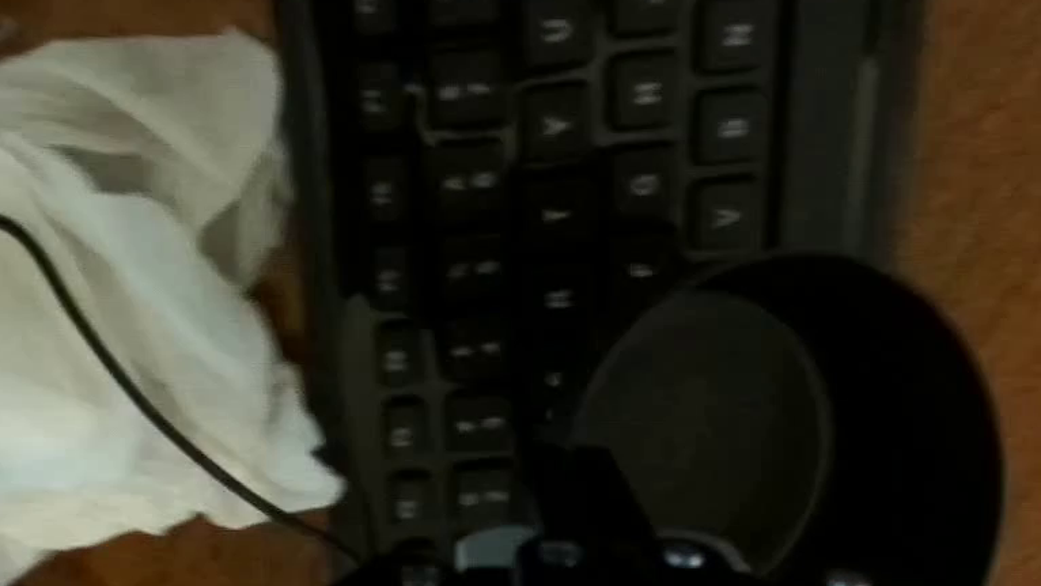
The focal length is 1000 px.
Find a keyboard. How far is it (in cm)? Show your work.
Pixel: (602, 90)
Opposite edges: (301, 237), (889, 237)
Apparent size = 889 - 301 = 588 px
Actual size: about 13.4 cm
Depth = focal length * actual size / apparent size = 1000 * 13.4 / 588 = 22.8 cm
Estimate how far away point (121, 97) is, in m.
0.220
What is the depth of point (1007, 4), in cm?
22.3
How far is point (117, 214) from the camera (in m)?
0.210
